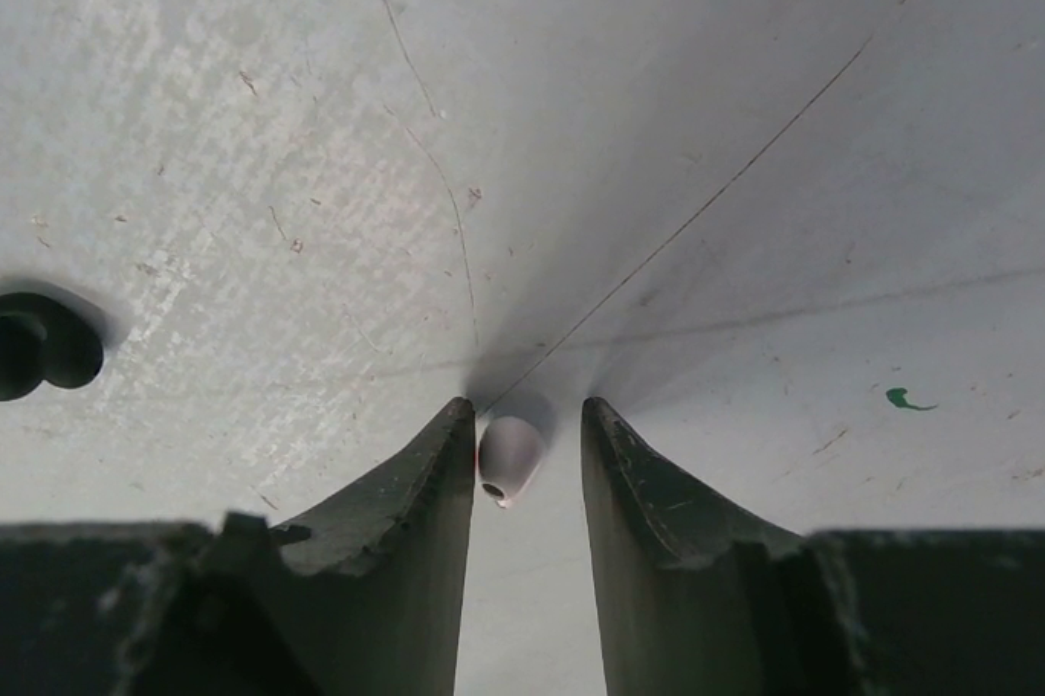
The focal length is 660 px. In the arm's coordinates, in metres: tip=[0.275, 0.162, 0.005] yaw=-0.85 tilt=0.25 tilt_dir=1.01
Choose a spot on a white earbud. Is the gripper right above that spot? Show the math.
White earbud: at (511, 451)
Spot straight below the gripper: (525, 404)
Error right in the image ≈ -0.004 m
Error up in the image ≈ -0.007 m
Image right, in the arm's axes = (cos(yaw), sin(yaw)) = (cos(-0.85), sin(-0.85)) = (0.660, -0.751)
Image up, in the arm's axes = (-sin(yaw), cos(yaw)) = (0.751, 0.660)
Move = error right × image right + error up × image up = -0.004 × (0.660, -0.751) + (-0.007) × (0.751, 0.660) = (-0.008, -0.002) m
New position = tip + move = (0.275, 0.162) + (-0.008, -0.002) = (0.267, 0.160) m
Distance to move = √((-0.008)² + (-0.002)²) = 0.008 m
Lined up (within 0.02 m)? 0.008 < 0.02, so yes
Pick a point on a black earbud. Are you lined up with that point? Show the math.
Black earbud: at (25, 341)
Spot straight below the gripper: (525, 404)
Error right in the image ≈ -0.107 m
Error up in the image ≈ 0.019 m
Image right, in the arm's axes = (cos(yaw), sin(yaw)) = (cos(-0.85), sin(-0.85)) = (0.660, -0.751)
Image up, in the arm's axes = (-sin(yaw), cos(yaw)) = (0.751, 0.660)
Move = error right × image right + error up × image up = -0.107 × (0.660, -0.751) + 0.019 × (0.751, 0.660) = (-0.056, 0.093) m
New position = tip + move = (0.275, 0.162) + (-0.056, 0.093) = (0.219, 0.255) m
Distance to move = √((-0.056)² + 0.093²) = 0.109 m
Lined up (within 0.02 m)? 0.109 ≥ 0.02, so no
